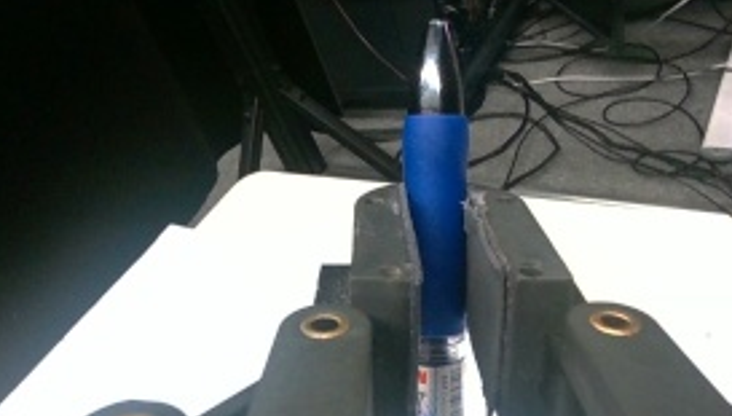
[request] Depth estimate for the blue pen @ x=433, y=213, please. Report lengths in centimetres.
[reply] 10.4 centimetres
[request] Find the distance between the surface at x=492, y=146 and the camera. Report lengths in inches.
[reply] 57.3 inches
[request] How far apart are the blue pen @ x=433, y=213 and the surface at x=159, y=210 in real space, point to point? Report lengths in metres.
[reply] 1.200 metres
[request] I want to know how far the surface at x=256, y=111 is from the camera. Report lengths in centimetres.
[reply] 140.2 centimetres
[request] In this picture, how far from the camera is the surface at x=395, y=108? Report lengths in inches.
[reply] 65.9 inches
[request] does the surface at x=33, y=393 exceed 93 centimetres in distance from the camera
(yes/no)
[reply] No
